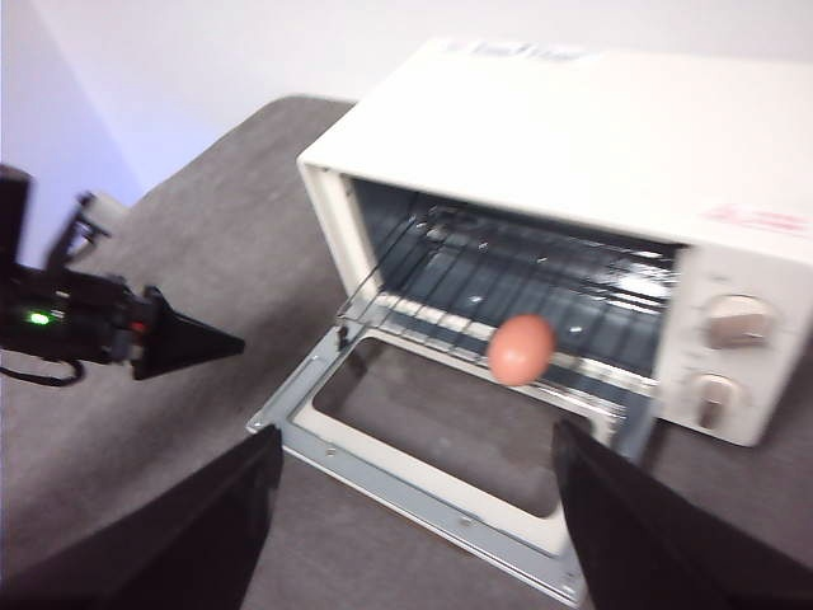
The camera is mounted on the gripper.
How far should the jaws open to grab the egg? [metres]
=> 0.049
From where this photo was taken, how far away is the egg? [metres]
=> 0.428
